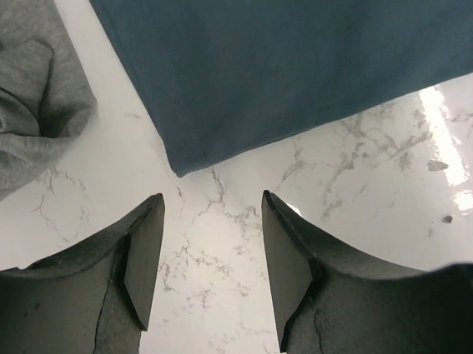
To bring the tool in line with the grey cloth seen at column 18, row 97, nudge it left.
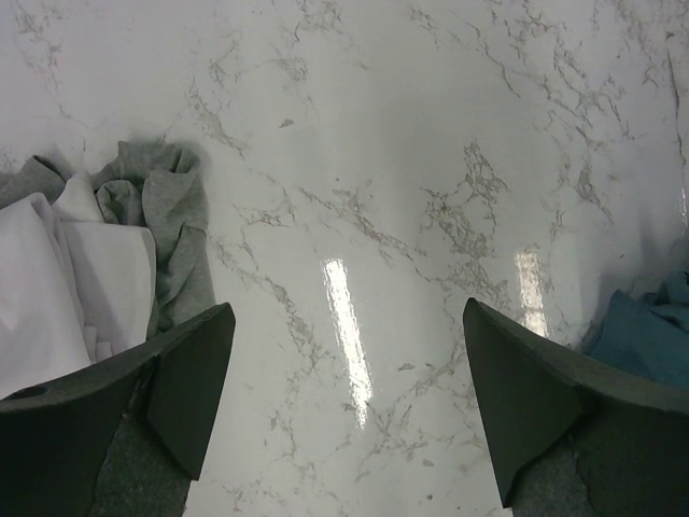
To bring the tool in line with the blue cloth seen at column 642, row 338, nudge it right.
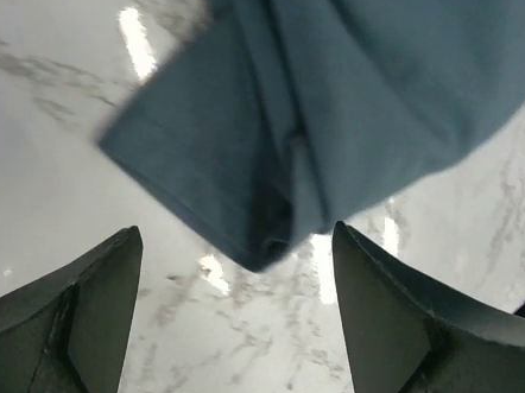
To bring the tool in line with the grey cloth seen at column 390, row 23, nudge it right.
